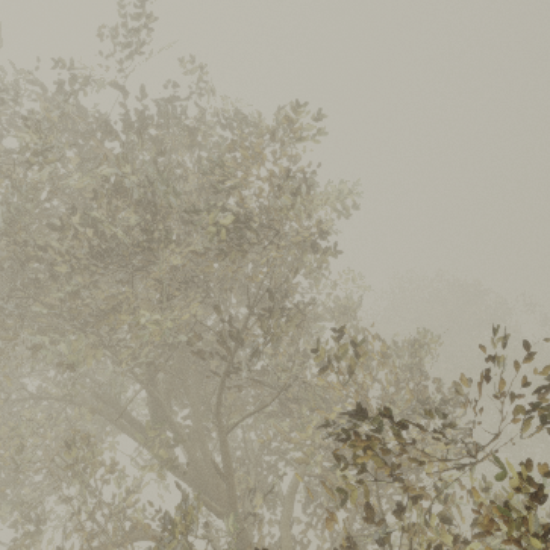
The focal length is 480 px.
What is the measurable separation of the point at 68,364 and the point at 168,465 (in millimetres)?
2203

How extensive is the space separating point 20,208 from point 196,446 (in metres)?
5.16

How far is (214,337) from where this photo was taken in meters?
9.41

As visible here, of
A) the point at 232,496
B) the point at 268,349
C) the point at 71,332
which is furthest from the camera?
the point at 268,349

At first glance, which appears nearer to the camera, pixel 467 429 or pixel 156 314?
pixel 156 314

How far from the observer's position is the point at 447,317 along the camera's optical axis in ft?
108

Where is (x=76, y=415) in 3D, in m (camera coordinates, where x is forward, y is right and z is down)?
(7.55, -3.13, 2.18)

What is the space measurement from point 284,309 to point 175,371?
9.63 feet

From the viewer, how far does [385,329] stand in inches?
1374

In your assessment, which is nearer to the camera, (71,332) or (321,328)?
(71,332)

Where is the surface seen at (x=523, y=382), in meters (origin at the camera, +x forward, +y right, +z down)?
(4.55, 2.07, 0.88)

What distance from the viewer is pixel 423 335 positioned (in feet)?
34.6

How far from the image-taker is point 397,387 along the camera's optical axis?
1001 centimetres

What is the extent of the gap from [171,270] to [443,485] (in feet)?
13.3

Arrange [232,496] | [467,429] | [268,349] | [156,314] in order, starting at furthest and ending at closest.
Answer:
1. [467,429]
2. [268,349]
3. [232,496]
4. [156,314]

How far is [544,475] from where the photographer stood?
13.7ft

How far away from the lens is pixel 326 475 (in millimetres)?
8516

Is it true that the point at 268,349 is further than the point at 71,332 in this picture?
Yes

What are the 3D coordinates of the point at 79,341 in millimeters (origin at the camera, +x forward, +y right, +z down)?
(6699, -2776, 932)

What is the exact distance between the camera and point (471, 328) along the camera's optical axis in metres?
32.8

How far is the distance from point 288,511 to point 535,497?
5284 mm

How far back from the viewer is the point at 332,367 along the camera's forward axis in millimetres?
5865

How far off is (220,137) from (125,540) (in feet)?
21.9
